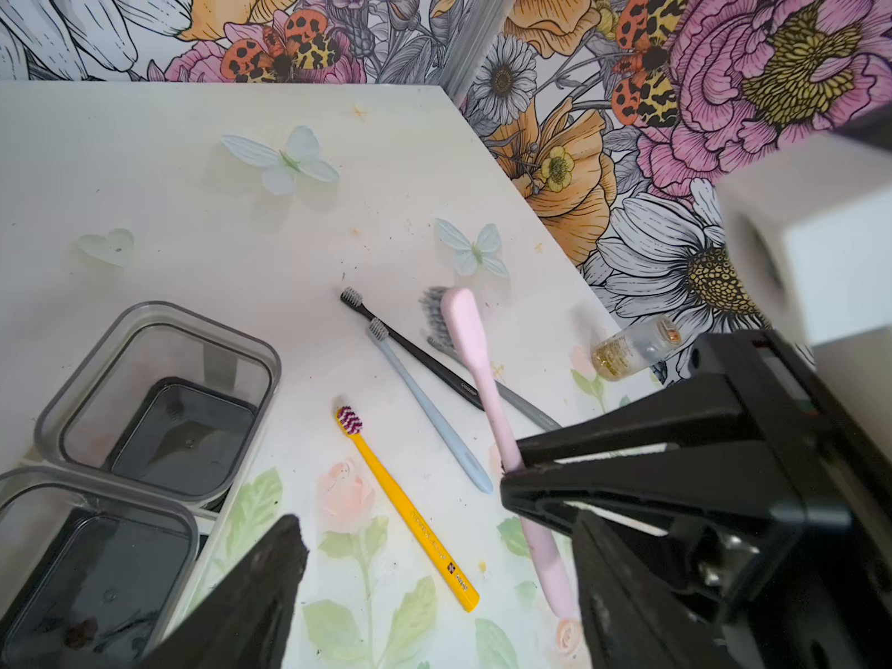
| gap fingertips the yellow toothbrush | 0.227 m |
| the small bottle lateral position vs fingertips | 0.234 m to the right |
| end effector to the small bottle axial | 0.331 m |
